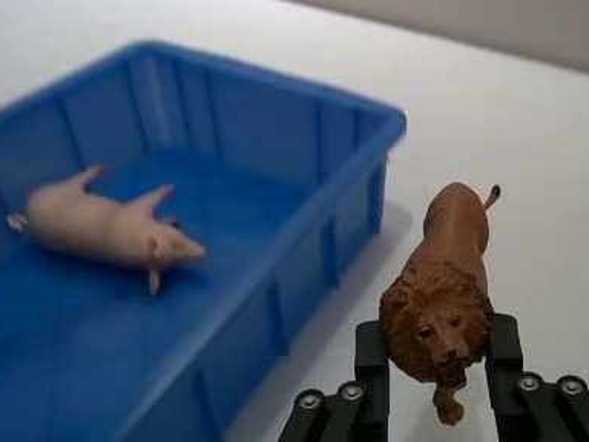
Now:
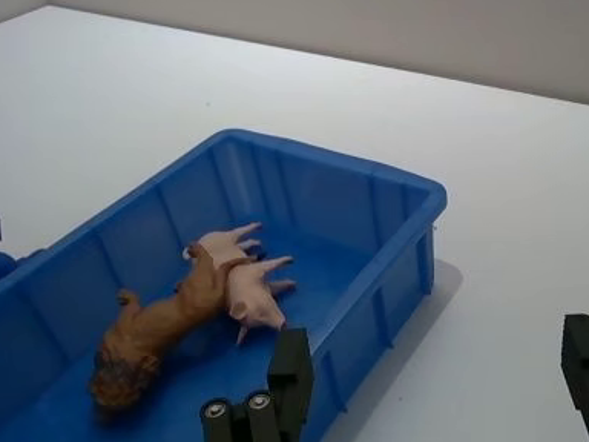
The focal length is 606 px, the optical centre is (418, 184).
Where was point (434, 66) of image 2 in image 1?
[372, 11]
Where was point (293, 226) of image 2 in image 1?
[219, 159]
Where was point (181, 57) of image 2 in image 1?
out of view
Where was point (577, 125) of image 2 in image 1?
[522, 78]
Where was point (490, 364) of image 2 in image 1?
hidden
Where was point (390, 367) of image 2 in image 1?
[335, 309]
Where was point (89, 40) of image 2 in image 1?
out of view
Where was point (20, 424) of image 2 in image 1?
out of view
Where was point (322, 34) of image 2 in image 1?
out of view
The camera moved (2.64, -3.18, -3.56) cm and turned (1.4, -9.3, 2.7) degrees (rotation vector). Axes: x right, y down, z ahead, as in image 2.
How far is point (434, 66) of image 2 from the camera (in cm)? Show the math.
Same point in image 1: (372, 11)
Lens distortion: small
Corrected for the turn = (372, 11) rotated by (-1.4, 9.3, -2.7) degrees = (463, 27)
Disparity in y = 27 - 66 = -39 px
Pixels from centre = 27 - 184 = -157 px
Depth = (focal length · move down - pixels from centre · move ahead) / disparity = (606 · (-3.18) - (-157) · (-3.56)) / (-39) = (-1927.08 - 558.92) / (-39) = -2486 / (-39) = 63.7 cm
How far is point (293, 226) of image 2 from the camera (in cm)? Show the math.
Same point in image 1: (219, 159)
Lens distortion: small
Corrected for the turn = (219, 159) rotated by (-1.4, 9.3, -2.7) degrees = (323, 181)
Disparity in y = 181 - 226 = -45 px
Pixels from centre = 181 - 184 = -3 px
Depth = (focal length · move down - pixels from centre · move ahead) / disparity = (606 · (-3.18) - (-3) · (-3.56)) / (-45) = (-1927.08 - 10.68) / (-45) = -1937.76 / (-45) = 43.1 cm
